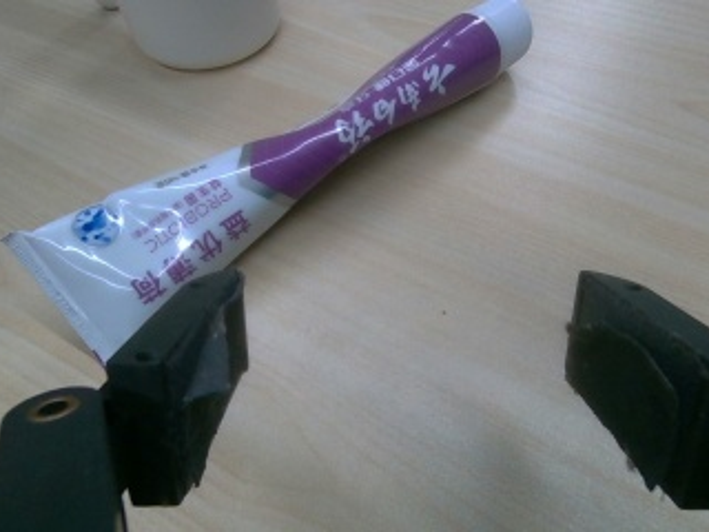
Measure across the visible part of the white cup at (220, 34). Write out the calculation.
True span ≈ 6.3 cm
Endpoints: (131, 34), (273, 34)
Apparent span = 273 - 131 = 142 px
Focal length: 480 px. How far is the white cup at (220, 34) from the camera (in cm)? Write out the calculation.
Depth = focal length × true span / apparent span = 480 × 6.3 / 142 = 21.3 cm
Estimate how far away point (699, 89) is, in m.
0.201
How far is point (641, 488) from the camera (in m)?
0.121
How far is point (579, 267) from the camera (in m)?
0.157
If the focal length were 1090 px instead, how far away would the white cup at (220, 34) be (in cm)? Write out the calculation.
Depth = focal length × true span / apparent span = 1090 × 6.3 / 142 = 48.4 cm
